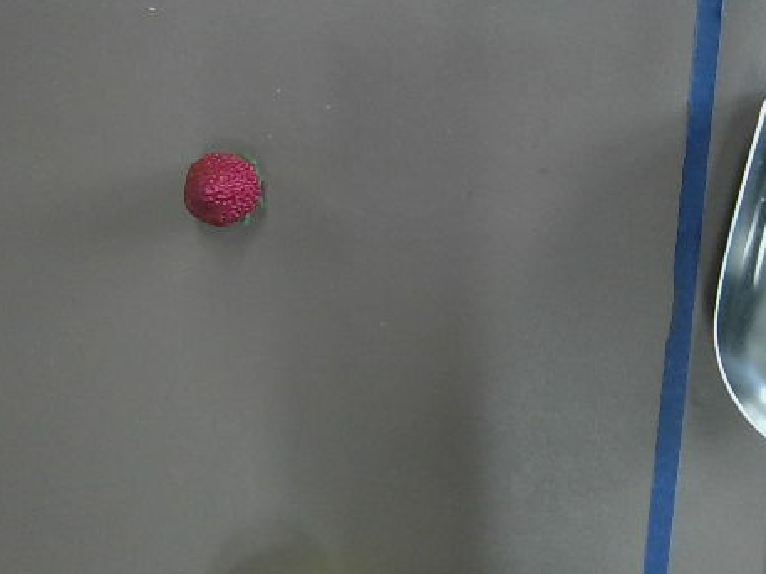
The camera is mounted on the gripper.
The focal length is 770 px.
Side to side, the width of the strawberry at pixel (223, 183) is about 3.1 centimetres.
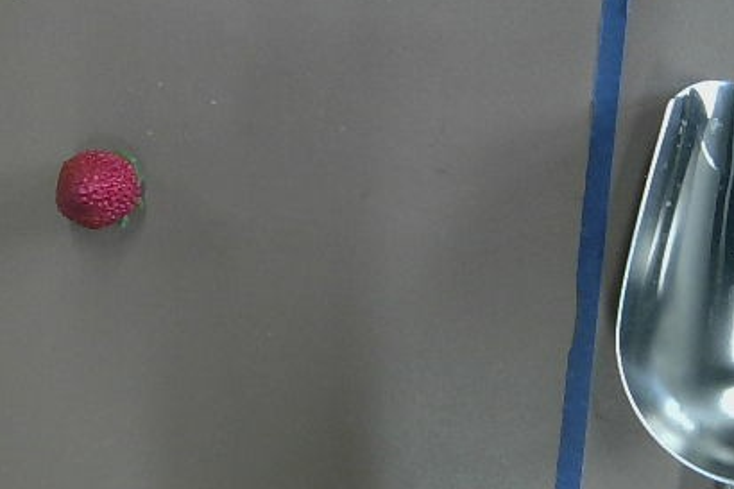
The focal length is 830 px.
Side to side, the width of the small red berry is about 3.2 centimetres.
